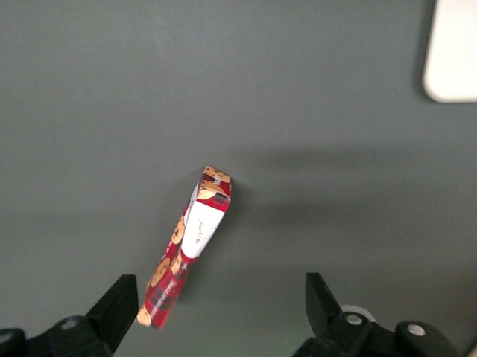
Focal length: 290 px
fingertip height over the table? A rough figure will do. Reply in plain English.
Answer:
I'd estimate 272 millimeters.
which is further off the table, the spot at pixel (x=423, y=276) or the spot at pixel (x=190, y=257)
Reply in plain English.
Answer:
The spot at pixel (x=190, y=257) is higher.
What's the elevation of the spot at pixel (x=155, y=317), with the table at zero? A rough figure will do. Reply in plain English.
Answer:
Its height is 87 millimeters.
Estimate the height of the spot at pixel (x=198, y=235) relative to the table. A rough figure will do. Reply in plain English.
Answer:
It's 89 millimeters up.
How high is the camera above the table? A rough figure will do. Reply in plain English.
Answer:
It's 410 millimeters up.
